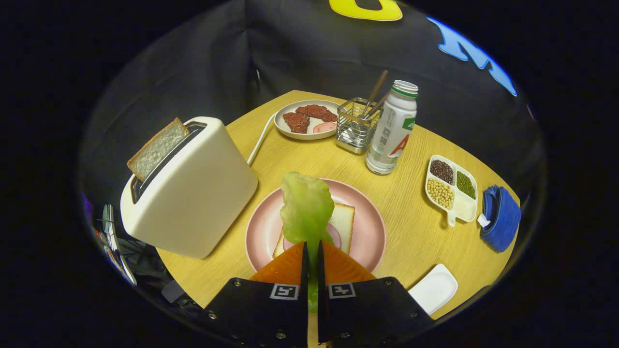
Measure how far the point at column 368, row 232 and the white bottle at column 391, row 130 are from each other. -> 17.8 centimeters
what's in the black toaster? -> the toaster's white, and it has bread in it
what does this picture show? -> a gripper holding a lettuce leaf above bread on a plate, as if a sandwich is being made on a wooden table.
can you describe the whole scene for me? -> a gripper is holding a piece of lettuce over a pink plate with a slice of bread on a light wooden table. around it are a white toaster with bread in it, a plate of reddish-brown food, a wire basket, a bottle, a divided dish of beans or grains and something blue. dark fabric hangs behind the table, with a few colourful letter shapes at the top.
